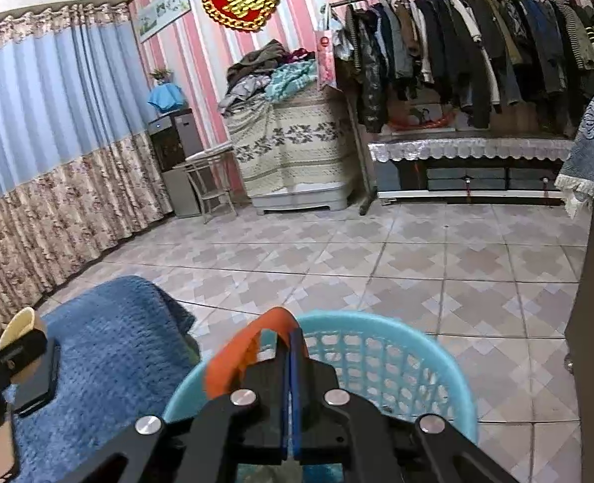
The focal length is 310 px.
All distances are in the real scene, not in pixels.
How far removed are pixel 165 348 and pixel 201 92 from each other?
2737mm

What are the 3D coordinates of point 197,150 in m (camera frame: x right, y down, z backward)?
(-0.935, -0.871, -2.723)

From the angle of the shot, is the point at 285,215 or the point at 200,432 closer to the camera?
the point at 200,432

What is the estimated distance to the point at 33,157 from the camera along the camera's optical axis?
1746 millimetres

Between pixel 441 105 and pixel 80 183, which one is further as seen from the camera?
pixel 80 183

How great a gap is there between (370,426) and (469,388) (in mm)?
164

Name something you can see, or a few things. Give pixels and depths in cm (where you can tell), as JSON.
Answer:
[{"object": "orange wrapper", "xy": [237, 354]}, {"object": "tiled floor", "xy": [386, 254], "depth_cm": 135.6}]

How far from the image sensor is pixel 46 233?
6.279 ft

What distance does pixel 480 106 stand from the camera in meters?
1.25

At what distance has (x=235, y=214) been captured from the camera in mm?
2476

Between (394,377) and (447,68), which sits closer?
(394,377)

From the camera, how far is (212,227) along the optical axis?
2.35 m

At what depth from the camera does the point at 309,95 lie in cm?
170.3

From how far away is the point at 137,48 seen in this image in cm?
248.0

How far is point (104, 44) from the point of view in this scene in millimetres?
2144

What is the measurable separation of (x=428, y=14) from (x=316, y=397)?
70.72 inches

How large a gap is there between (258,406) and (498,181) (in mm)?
1918

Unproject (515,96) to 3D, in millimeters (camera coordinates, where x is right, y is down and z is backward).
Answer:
(1097, -741, -1118)
